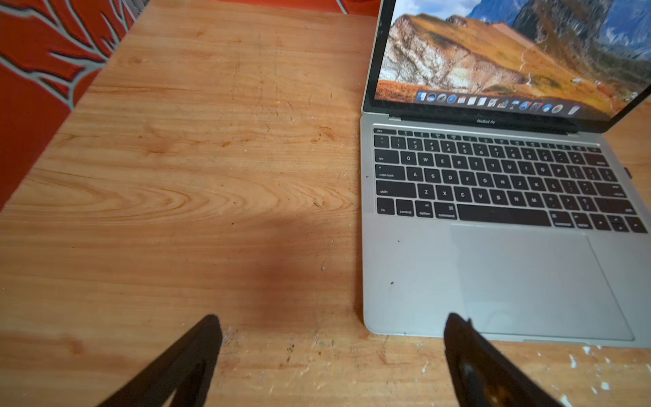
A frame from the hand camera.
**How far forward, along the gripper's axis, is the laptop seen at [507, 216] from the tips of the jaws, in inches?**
5.2 inches

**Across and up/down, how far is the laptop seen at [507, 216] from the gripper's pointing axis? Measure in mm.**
178 millimeters to the right, then 31 millimeters down

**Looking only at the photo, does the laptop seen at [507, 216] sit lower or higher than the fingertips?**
higher

